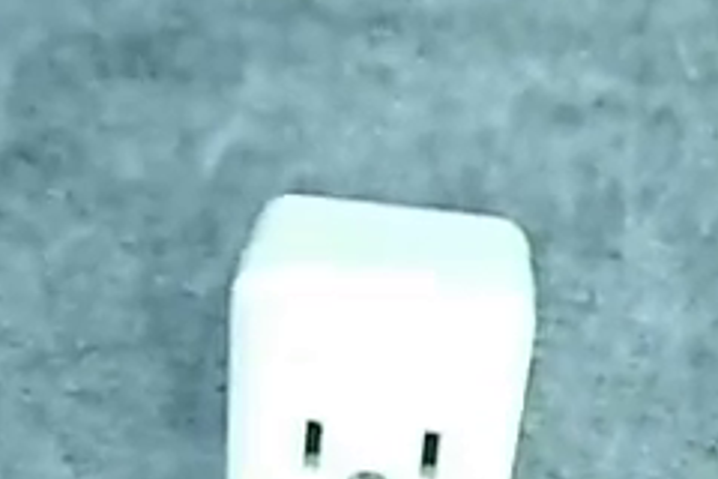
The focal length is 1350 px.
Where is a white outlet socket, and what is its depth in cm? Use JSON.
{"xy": [381, 405], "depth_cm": 13.4}
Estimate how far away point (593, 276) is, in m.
0.150
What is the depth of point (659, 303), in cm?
15.1
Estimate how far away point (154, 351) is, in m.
0.153
